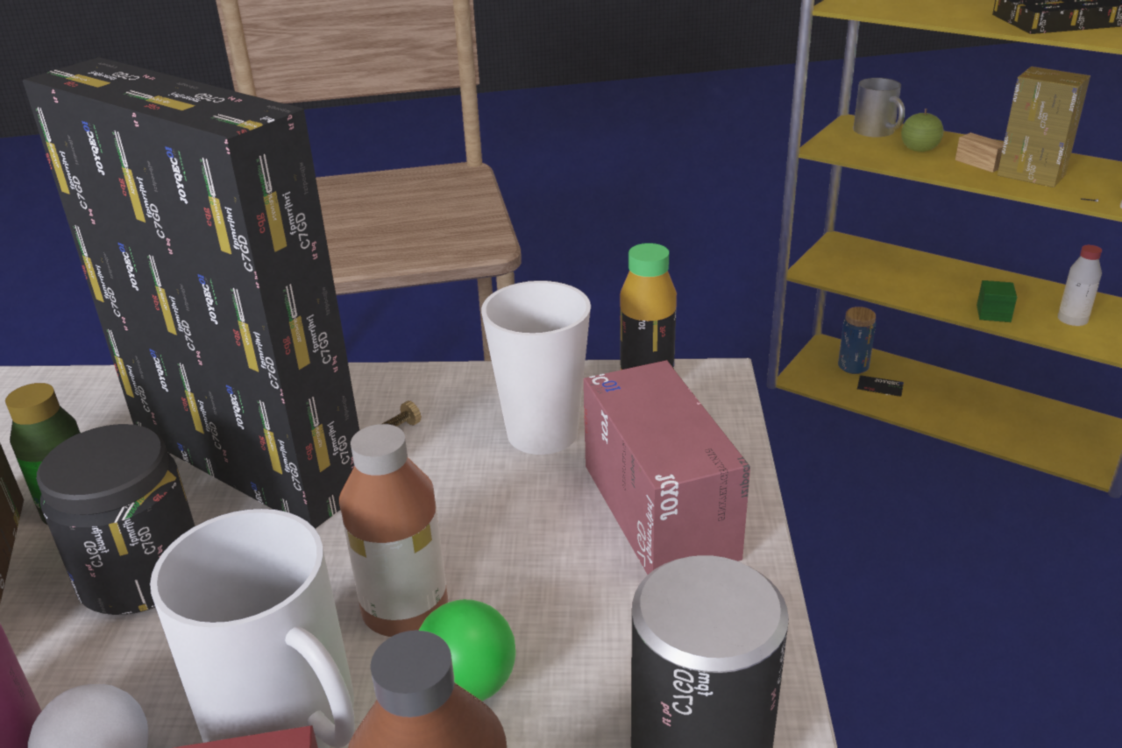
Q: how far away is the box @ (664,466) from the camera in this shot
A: 63.1 cm
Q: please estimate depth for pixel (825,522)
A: 176.5 cm
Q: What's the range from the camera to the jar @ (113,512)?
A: 60.8 cm
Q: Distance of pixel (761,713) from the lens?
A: 49.3 cm
